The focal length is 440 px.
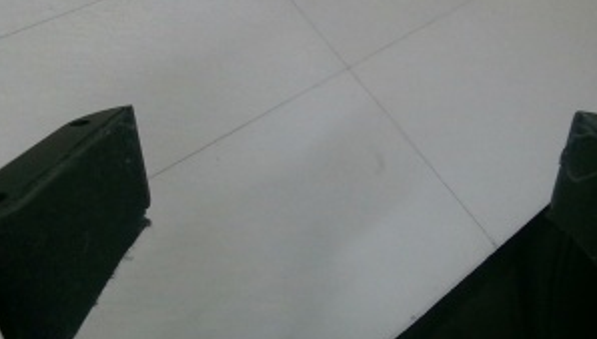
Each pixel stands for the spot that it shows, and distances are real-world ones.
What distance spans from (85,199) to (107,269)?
15 millimetres

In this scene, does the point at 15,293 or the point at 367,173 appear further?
the point at 367,173

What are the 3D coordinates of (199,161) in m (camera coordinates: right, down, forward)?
(-0.041, -0.003, 0.184)

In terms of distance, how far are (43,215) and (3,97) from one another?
15.2cm

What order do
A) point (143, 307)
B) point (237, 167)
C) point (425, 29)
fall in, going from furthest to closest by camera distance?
point (425, 29), point (237, 167), point (143, 307)

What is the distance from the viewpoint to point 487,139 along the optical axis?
207 millimetres

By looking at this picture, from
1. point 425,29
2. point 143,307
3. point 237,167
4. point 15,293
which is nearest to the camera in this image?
point 15,293

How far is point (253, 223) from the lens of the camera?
177mm

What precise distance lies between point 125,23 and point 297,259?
136 millimetres

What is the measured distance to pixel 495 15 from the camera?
23.9 cm

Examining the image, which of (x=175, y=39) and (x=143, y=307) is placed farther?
(x=175, y=39)

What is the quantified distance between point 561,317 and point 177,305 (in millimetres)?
154

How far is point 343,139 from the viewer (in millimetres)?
197

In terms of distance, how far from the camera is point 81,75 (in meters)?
0.19

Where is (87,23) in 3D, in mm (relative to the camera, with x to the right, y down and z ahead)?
(-97, -67, 204)

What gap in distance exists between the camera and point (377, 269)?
0.576 ft

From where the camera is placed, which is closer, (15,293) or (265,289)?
(15,293)

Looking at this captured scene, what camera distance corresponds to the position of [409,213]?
0.19 meters

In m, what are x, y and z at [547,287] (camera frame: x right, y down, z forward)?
(0.106, 0.050, 0.179)

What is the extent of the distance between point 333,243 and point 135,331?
0.08 meters

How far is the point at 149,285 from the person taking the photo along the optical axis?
0.16m

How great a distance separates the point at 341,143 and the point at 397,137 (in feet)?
0.09

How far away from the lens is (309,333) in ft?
0.54
